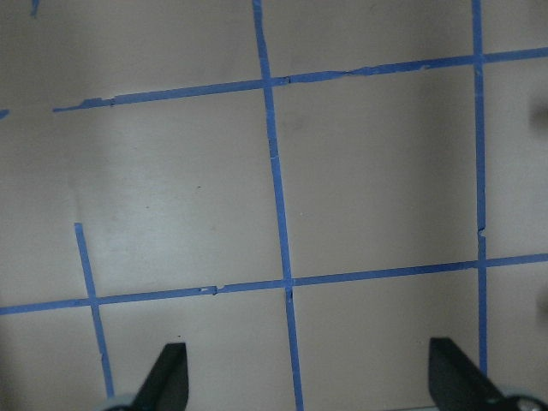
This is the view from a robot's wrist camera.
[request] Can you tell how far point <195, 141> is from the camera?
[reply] 0.463 m
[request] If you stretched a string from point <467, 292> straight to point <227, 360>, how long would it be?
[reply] 0.313 m
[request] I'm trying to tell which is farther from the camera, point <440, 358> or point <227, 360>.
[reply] point <227, 360>
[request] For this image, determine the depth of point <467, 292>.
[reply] 0.492 m
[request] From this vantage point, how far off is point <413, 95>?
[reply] 0.450 m
